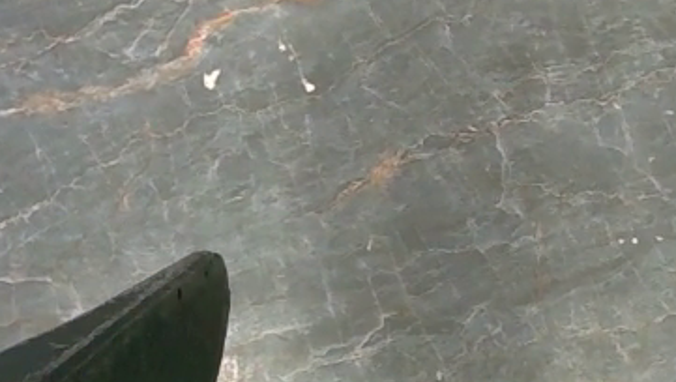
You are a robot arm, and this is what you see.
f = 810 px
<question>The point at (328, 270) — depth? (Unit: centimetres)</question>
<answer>40.0</answer>
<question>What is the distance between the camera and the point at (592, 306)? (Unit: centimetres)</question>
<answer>39.6</answer>
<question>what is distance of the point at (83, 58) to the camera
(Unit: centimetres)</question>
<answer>41.6</answer>
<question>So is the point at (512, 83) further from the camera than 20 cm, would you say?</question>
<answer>Yes.</answer>
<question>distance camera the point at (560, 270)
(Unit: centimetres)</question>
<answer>40.0</answer>
